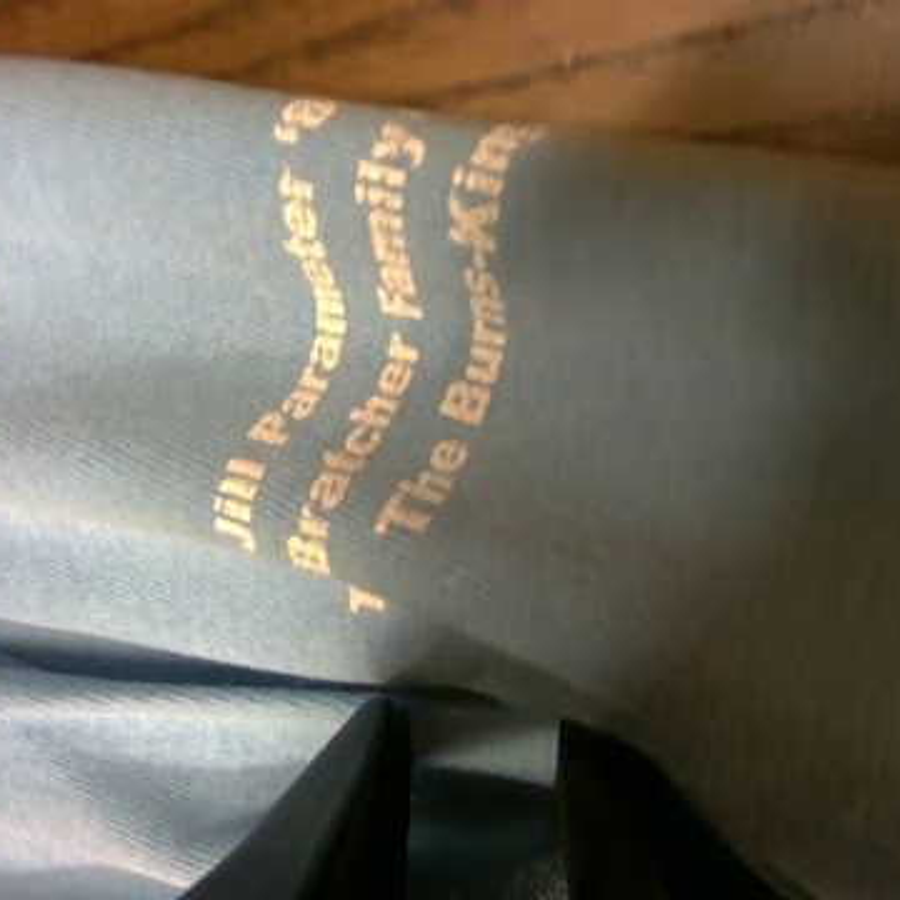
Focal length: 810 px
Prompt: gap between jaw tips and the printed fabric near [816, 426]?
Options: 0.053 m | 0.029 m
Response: 0.053 m

